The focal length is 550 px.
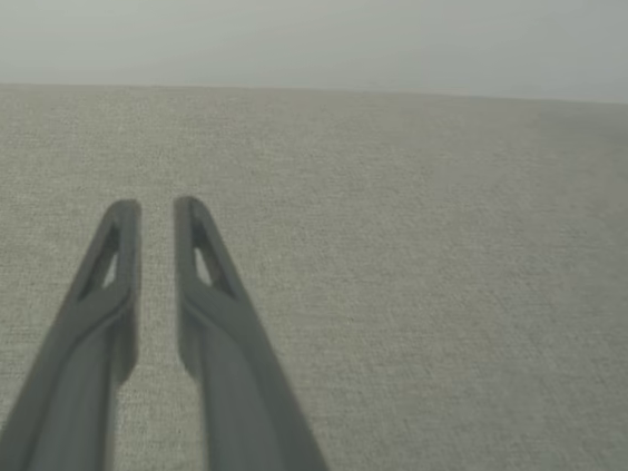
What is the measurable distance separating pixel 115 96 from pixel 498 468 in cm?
37.6

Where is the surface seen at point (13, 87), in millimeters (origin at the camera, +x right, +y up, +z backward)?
(-266, 132, -437)

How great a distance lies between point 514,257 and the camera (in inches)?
13.13

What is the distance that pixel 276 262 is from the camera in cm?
29.3

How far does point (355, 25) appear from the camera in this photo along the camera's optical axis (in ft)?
2.168

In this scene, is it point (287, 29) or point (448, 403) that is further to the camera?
point (287, 29)

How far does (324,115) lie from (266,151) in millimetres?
93

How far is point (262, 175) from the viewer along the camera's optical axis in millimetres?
355

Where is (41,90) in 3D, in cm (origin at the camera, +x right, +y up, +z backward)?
(-23.5, 12.6, -43.3)

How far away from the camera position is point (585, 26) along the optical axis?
28.87 inches

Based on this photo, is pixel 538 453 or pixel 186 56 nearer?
pixel 538 453

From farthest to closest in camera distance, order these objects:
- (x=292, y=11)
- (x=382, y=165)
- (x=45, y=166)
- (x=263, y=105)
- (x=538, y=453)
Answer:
(x=292, y=11) → (x=263, y=105) → (x=382, y=165) → (x=45, y=166) → (x=538, y=453)

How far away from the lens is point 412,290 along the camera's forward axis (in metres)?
0.298

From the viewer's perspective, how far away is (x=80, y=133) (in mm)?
369

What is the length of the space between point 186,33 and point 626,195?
456 mm

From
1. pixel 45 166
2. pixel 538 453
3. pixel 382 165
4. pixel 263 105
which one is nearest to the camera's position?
pixel 538 453

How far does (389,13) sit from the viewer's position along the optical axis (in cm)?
66.2

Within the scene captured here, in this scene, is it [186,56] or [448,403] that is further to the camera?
[186,56]

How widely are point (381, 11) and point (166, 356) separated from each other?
1.799 feet

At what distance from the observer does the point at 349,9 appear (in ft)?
2.119

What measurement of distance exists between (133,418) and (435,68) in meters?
0.625

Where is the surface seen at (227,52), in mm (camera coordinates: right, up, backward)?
(-101, 223, -644)

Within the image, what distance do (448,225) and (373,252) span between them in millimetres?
56
